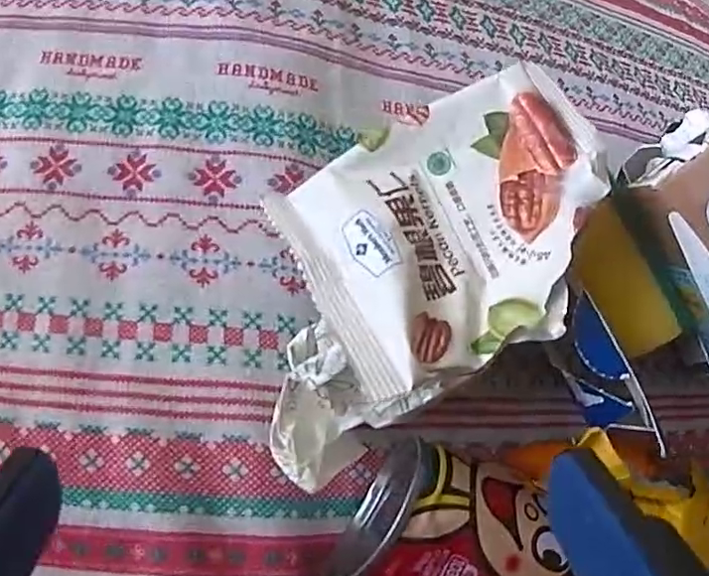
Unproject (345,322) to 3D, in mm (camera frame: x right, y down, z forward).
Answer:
(-2, 8, 148)

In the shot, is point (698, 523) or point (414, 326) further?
point (698, 523)

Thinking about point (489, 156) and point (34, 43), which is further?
point (34, 43)

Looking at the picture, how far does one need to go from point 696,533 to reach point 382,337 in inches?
5.13

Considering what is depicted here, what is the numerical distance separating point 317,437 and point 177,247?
76 millimetres

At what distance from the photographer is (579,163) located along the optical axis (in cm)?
15.9

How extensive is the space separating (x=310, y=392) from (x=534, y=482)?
0.077 m

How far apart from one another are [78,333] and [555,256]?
0.456 feet

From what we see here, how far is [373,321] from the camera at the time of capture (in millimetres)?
146

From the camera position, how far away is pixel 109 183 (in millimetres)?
192

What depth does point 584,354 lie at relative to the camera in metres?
0.160

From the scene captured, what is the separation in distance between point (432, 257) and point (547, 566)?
9.3 cm

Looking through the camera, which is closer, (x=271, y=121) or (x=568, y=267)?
(x=568, y=267)

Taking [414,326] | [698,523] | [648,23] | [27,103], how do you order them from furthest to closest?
[648,23]
[27,103]
[698,523]
[414,326]

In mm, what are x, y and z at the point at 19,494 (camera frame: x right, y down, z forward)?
(-57, 36, 89)

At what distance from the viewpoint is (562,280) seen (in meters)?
0.153

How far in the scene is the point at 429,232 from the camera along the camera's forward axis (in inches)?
6.46

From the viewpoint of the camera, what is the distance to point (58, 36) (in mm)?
204

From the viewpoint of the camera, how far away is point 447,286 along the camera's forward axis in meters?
0.158

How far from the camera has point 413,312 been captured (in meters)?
0.149

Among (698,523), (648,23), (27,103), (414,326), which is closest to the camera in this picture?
(414,326)

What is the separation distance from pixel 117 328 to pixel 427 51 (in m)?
0.184

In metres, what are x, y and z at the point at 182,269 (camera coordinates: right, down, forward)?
(-0.055, -0.006, 0.189)
